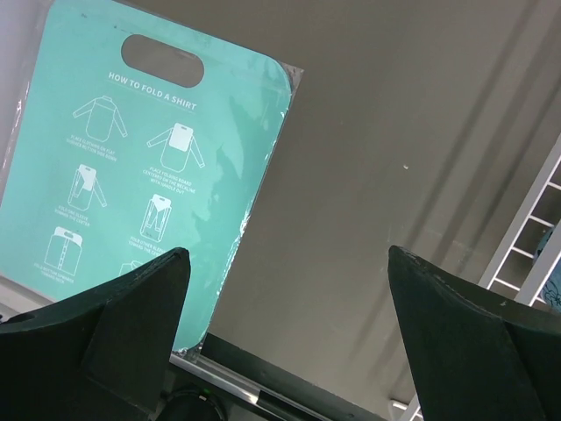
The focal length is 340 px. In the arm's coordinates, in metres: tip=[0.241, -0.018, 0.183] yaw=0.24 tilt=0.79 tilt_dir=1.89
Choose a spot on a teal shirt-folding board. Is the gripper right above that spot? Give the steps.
Teal shirt-folding board: pixel (149, 167)
Where the gripper would land: (305, 216)
Gap right in the picture ≈ -0.151 m
Gap up in the picture ≈ 0.048 m
Picture right, in the arm's axes = (cos(yaw), sin(yaw)) = (cos(0.24), sin(0.24)) = (0.971, 0.238)
Picture up, in the arm's axes = (-sin(yaw), cos(yaw)) = (-0.238, 0.971)
Move = gap right * picture right + gap up * picture up = -0.151 * (0.971, 0.238) + 0.048 * (-0.238, 0.971) = (-0.158, 0.011) m
Goal = tip + move = (0.241, -0.018) + (-0.158, 0.011) = (0.083, -0.007) m
Distance to move = sqrt((-0.158)^2 + 0.011^2) = 0.158 m
Lined up (within 0.02 m)? 0.158 >= 0.02, so no
